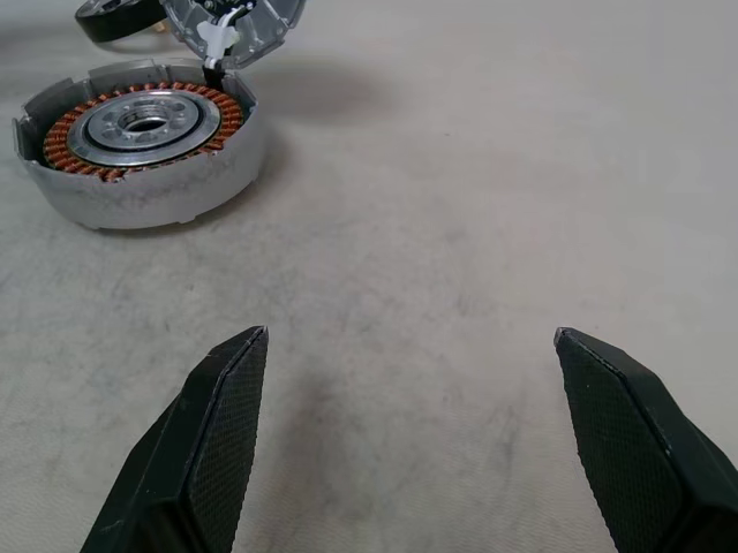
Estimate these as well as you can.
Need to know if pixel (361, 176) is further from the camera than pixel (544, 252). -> yep
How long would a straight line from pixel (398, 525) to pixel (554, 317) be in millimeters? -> 81
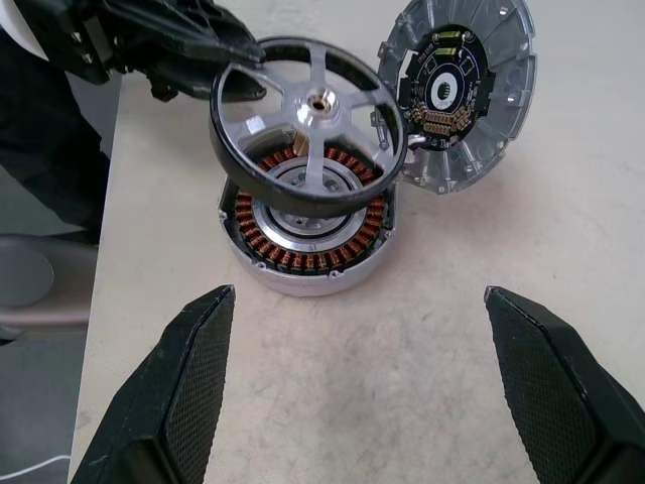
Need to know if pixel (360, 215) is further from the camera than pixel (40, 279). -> nope
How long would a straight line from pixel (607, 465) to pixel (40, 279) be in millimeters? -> 392
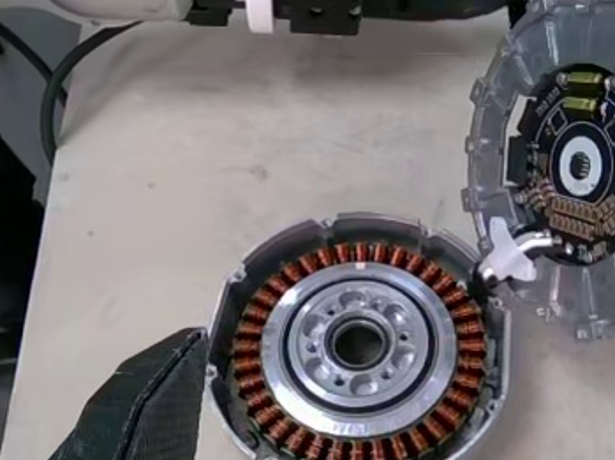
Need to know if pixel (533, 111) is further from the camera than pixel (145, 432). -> yep
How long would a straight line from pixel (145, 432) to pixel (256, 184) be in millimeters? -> 206
